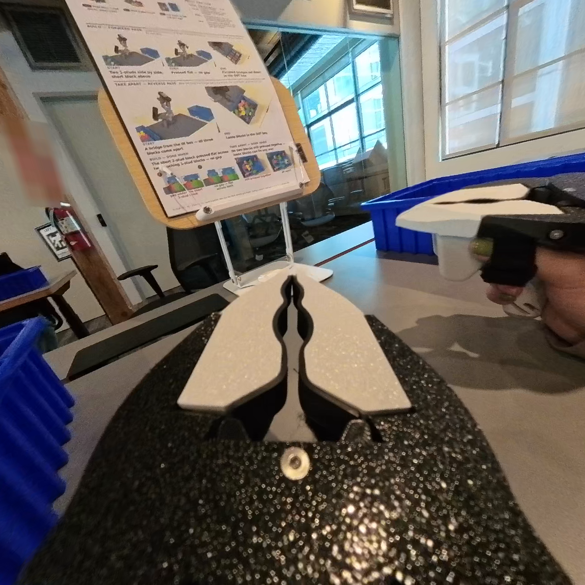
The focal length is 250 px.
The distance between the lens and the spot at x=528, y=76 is 2.8 meters.
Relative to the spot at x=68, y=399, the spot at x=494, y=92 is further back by 2.7 meters.
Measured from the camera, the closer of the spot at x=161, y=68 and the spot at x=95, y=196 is the spot at x=161, y=68.
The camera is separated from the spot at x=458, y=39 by 3.1 meters.
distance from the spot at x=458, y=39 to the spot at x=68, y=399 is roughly 4.9 meters
